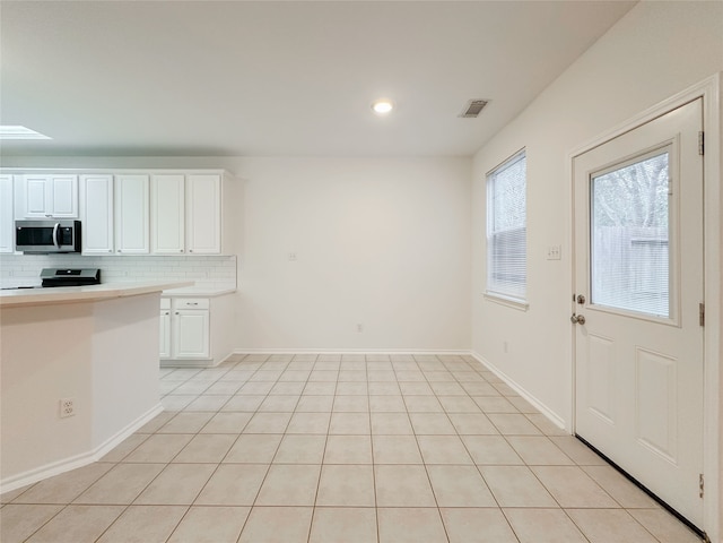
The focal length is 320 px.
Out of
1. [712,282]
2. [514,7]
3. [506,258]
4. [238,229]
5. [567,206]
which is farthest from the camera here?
[238,229]

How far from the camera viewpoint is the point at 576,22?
1945 mm

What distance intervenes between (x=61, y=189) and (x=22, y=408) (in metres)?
3.45

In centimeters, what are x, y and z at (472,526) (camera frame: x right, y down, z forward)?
(54, 123, 153)

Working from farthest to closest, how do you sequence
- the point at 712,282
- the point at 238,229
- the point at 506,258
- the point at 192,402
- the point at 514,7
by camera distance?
1. the point at 238,229
2. the point at 506,258
3. the point at 192,402
4. the point at 514,7
5. the point at 712,282

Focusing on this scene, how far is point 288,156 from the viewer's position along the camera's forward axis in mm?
4438

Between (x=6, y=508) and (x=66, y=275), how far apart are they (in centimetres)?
363

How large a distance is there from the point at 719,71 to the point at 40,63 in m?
4.13

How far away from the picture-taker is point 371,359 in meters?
4.29

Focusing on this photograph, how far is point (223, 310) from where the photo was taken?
4.13 m

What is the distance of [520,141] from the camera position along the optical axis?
3125 millimetres

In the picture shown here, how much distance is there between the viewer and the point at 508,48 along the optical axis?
7.15ft

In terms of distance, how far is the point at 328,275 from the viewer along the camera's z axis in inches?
177

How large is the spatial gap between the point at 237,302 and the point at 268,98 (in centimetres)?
274

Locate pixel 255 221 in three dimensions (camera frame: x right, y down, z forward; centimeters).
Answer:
(-150, -71, 449)

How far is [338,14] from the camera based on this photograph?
189cm

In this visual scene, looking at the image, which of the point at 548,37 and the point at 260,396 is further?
the point at 260,396

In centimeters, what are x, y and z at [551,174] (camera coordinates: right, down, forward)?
(157, -80, 261)

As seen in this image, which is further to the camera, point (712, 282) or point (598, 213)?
point (598, 213)

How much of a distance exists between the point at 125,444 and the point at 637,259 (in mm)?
3529

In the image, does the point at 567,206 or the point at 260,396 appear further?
the point at 260,396

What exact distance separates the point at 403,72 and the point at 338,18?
702 mm

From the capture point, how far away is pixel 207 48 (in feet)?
7.20
